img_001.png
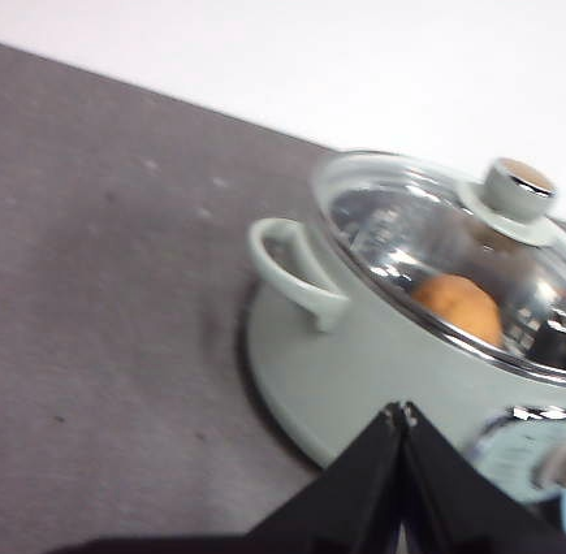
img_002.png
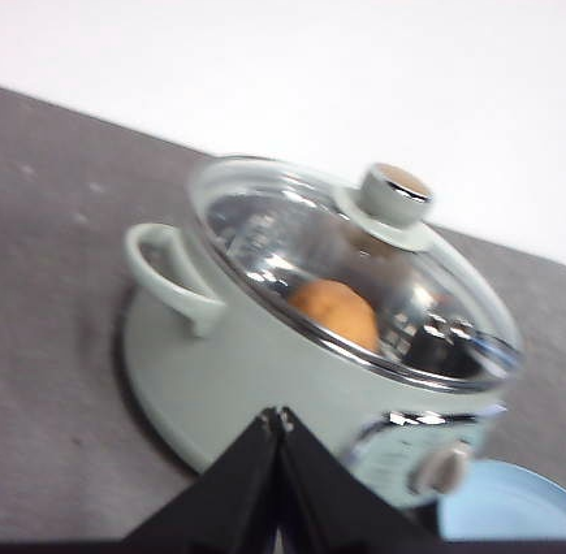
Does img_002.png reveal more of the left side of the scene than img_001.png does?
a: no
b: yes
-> a
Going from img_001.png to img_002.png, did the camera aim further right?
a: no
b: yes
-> b
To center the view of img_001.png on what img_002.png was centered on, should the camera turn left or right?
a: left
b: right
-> b
